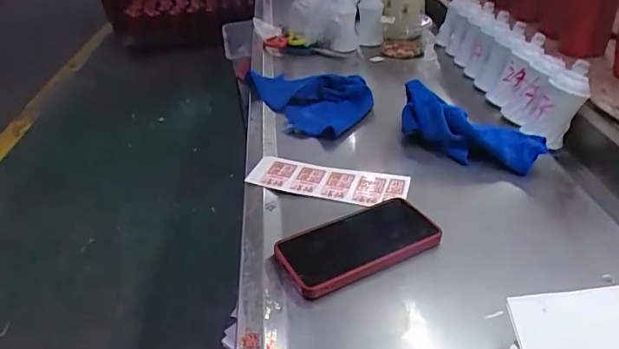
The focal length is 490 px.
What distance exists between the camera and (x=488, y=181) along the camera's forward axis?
664mm

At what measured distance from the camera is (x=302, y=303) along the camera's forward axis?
464 mm

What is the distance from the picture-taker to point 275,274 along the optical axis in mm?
488

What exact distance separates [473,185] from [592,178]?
14.7cm

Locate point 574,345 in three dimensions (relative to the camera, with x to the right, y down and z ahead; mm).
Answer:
(208, 134, 380)

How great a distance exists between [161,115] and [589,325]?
2.143m

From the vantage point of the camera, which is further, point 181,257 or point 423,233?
point 181,257

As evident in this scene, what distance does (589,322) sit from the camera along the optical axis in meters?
0.391

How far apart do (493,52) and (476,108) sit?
0.344ft

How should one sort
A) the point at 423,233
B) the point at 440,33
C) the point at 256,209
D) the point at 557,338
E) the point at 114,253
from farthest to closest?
the point at 114,253 > the point at 440,33 > the point at 256,209 > the point at 423,233 > the point at 557,338

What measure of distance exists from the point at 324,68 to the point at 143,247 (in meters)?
1.049

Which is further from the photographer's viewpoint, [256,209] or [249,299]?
[256,209]

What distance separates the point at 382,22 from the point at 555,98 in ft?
1.559

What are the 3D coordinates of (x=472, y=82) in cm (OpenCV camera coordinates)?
(31.1, -17.5, 93.0)

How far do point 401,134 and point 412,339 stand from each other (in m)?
0.364

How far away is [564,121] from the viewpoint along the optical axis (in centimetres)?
70.1

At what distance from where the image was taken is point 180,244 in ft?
5.773

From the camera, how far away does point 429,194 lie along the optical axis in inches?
27.24

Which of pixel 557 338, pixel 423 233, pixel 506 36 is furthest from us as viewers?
pixel 506 36

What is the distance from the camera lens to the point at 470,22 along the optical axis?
101.5 centimetres

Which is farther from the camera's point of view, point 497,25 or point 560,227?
point 497,25

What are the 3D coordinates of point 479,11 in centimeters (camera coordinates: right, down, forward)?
(35.6, -33.9, 101.3)

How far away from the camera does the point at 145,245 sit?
1763 millimetres
